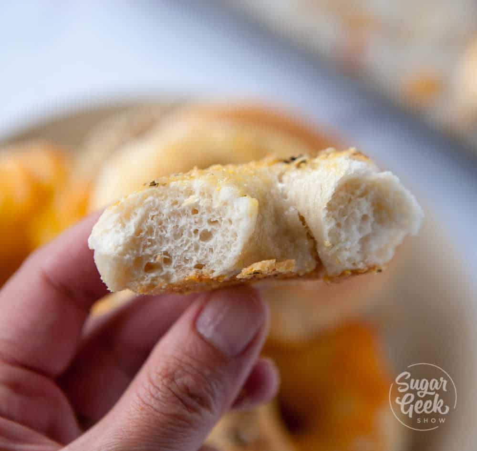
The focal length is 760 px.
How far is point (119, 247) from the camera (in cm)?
18.0
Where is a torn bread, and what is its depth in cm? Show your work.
Location: (255, 223)
Edge pixels: (90, 247), (417, 204)
Size in pixels = √((417 − 90)² + (247 − 204)²) = 330 px
Real size ≈ 8.0 cm
Distance from the camera = focal length × real size ÷ size in pixels = 760 × 8.0 ÷ 330 = 18.4 cm
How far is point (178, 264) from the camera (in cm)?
18.4
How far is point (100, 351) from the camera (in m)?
0.26
